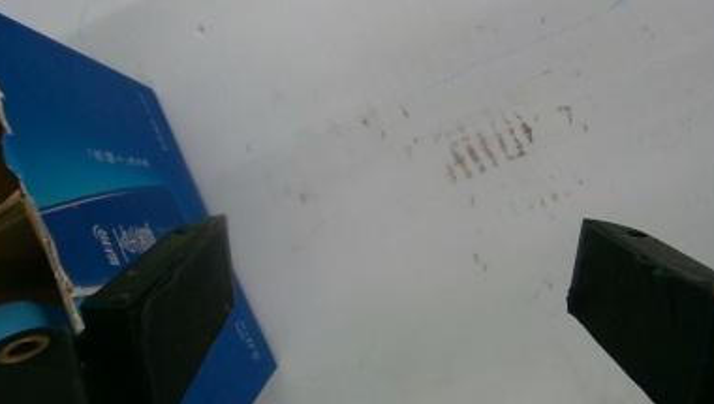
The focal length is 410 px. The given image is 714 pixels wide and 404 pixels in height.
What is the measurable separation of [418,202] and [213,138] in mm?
171

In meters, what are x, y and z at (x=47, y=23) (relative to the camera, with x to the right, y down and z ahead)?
(-0.254, -0.147, 0.334)

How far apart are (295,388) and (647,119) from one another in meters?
0.347

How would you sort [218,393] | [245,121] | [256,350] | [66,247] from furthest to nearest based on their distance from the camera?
1. [245,121]
2. [256,350]
3. [218,393]
4. [66,247]

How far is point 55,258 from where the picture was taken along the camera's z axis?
16.4 cm

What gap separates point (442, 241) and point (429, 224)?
1.7 centimetres

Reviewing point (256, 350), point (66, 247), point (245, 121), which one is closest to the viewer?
point (66, 247)

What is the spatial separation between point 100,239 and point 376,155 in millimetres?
195

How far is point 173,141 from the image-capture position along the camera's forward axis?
323 mm

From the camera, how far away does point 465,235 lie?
0.318 meters

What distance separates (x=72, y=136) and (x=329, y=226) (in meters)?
0.179

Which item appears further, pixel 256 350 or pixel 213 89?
pixel 213 89

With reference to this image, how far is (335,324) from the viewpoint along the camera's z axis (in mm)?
325

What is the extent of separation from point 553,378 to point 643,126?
20.7 centimetres

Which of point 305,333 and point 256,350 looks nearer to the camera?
point 256,350

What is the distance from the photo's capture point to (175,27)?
32.7cm

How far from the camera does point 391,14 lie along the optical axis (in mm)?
317

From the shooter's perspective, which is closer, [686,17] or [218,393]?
[218,393]

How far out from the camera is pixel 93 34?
1.088 feet

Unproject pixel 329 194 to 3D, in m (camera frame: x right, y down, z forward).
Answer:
(-0.022, -0.006, 0.323)

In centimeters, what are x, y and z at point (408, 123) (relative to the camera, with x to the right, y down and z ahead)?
(4.0, -6.1, 31.9)

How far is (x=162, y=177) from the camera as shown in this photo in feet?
0.917

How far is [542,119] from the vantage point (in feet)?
1.026
